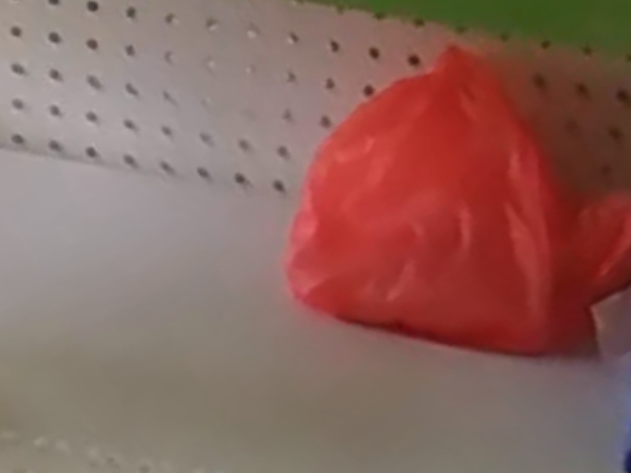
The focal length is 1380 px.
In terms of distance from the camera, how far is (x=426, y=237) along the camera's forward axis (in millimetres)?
758

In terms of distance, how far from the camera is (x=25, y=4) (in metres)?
0.882

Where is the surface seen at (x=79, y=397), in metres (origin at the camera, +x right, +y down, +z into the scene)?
(-0.114, 0.078, 0.662)

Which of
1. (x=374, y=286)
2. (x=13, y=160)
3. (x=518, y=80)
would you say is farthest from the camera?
(x=13, y=160)

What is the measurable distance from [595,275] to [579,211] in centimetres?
3.9

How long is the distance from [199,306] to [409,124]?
227mm

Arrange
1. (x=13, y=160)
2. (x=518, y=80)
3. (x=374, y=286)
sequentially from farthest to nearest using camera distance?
1. (x=13, y=160)
2. (x=518, y=80)
3. (x=374, y=286)

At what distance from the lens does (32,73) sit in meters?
0.898

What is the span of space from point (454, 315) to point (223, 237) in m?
0.219

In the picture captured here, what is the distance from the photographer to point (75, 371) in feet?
2.231

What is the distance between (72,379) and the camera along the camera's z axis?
0.673 m

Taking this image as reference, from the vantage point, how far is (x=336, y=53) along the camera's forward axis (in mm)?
869

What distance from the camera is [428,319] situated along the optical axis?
0.761m

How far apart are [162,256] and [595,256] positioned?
1.028 ft

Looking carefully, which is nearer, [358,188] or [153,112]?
[358,188]

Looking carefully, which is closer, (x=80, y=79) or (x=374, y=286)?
(x=374, y=286)

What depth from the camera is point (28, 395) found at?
0.662 meters

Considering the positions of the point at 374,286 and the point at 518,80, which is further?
the point at 518,80

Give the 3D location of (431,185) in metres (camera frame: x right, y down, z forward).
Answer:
(0.065, -0.028, 0.770)

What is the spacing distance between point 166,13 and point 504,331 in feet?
0.915

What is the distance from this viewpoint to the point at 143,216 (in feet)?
3.058

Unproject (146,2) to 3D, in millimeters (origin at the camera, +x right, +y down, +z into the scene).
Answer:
(-102, -141, 839)

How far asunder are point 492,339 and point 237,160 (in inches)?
8.88
